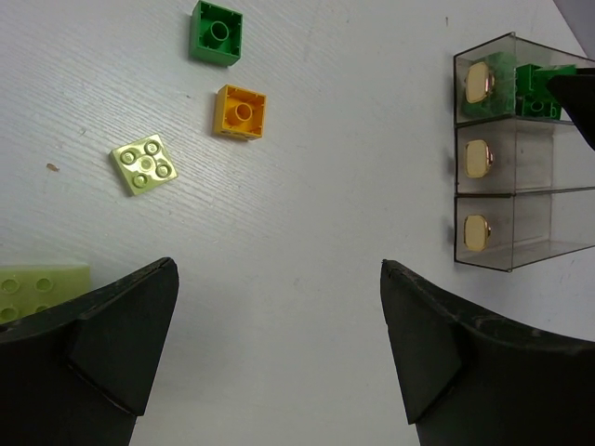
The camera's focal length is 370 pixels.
**If you index the photo as a matrix with rows counted from the top, does the yellow studded plastic brick @ (143,162) sit in an earlier row than the thinner green brick @ (216,27)?**
no

**Would the test x < width / 2 evaluate to true for the yellow studded plastic brick @ (143,162)?**
yes

